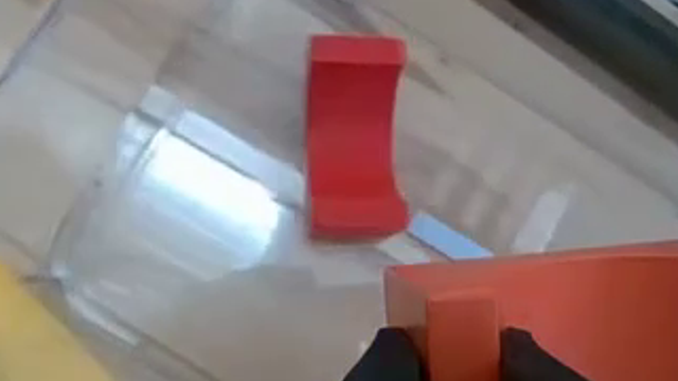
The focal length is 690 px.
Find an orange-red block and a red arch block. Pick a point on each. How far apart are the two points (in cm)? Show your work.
Orange-red block: pixel (613, 356), depth ≈ 11.9 cm
Red arch block: pixel (357, 134), depth ≈ 23.0 cm
Difference in the image plane ≈ 7.5 cm
Depth difference = 23.0 − 11.9 = 11.1 cm
Straight-line distance = √(difference in the image plane² + depth difference²) = √(7.5² + 11.1²) = 13.4 cm
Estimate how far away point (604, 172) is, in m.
0.26
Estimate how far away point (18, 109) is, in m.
0.23
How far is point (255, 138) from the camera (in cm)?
23.9
